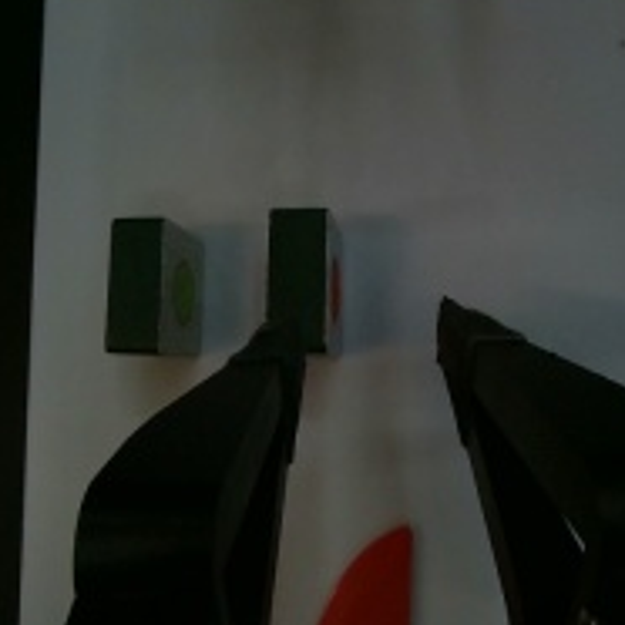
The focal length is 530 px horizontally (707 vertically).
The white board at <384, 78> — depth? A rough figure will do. 22 centimeters
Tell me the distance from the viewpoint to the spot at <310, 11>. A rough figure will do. 22 centimeters
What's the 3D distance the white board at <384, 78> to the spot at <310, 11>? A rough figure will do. 4 centimeters
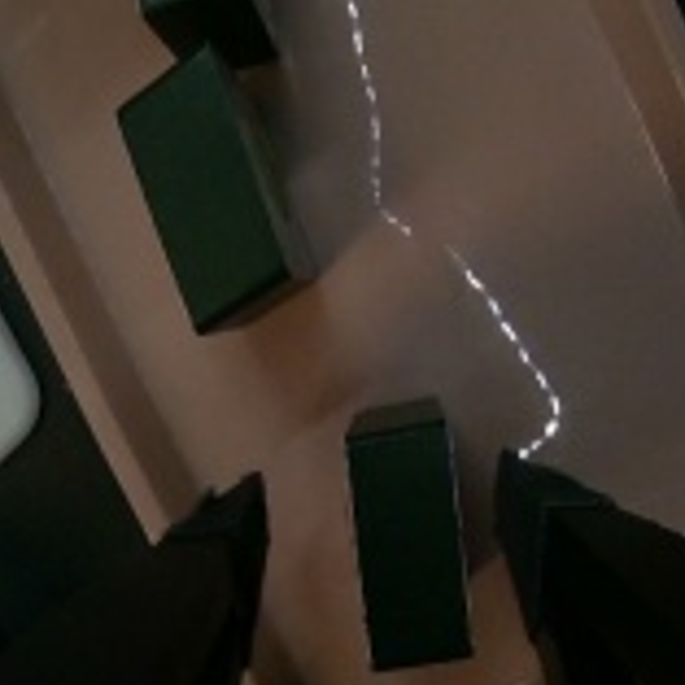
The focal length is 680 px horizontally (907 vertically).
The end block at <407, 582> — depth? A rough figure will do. 13 centimeters
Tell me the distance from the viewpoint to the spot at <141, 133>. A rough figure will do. 13 centimeters
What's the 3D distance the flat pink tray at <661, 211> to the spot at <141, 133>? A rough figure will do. 12 centimeters
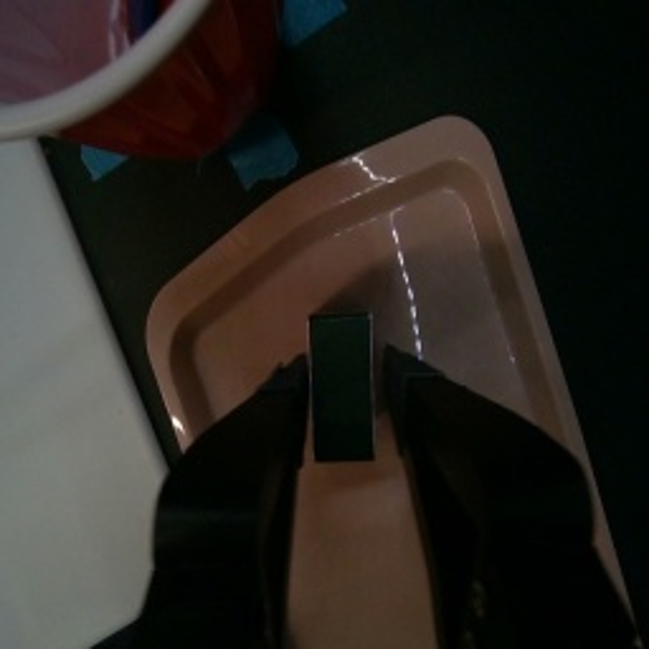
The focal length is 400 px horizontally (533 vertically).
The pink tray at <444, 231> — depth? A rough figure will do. 16 centimeters
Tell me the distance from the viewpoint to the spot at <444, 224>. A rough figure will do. 16 centimeters
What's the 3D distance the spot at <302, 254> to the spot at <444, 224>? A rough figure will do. 6 centimeters
